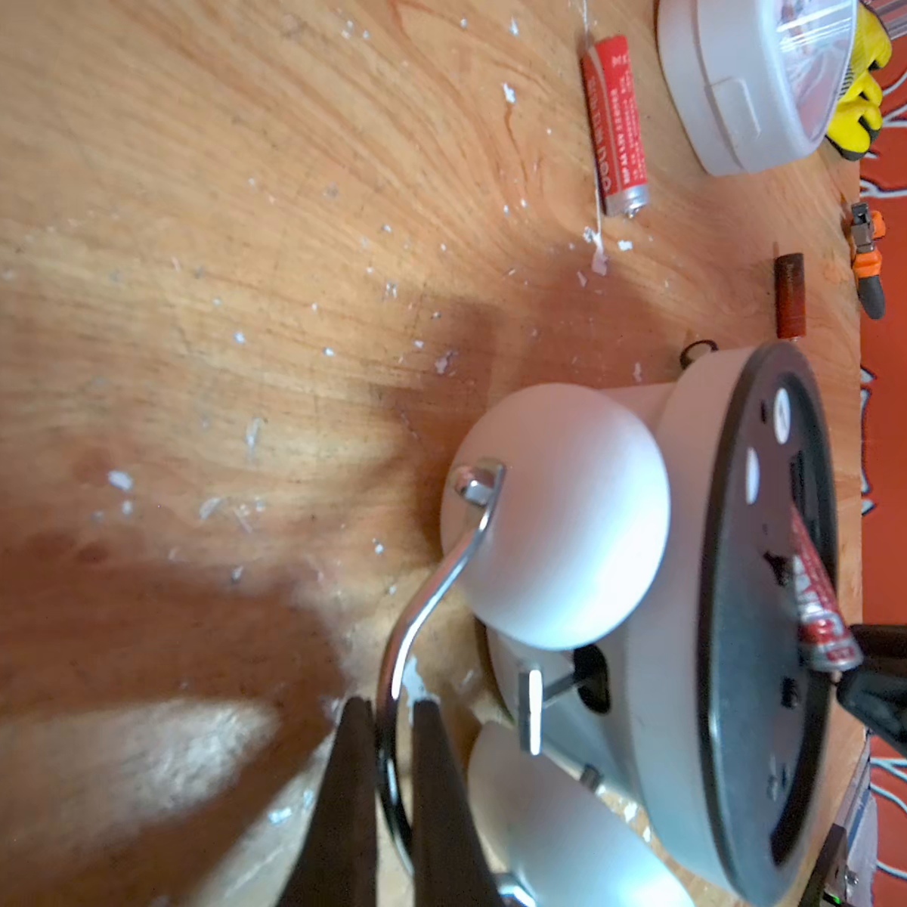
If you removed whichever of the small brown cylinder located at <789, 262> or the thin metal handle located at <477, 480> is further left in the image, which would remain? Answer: the small brown cylinder
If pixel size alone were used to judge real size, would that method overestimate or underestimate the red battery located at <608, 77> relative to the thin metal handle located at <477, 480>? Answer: underestimate
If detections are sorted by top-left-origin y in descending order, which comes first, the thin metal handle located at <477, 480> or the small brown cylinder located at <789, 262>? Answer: the thin metal handle
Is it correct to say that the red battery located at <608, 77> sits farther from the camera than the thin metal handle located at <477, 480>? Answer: yes
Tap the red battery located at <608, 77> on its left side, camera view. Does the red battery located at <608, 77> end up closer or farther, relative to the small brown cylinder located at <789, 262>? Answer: closer
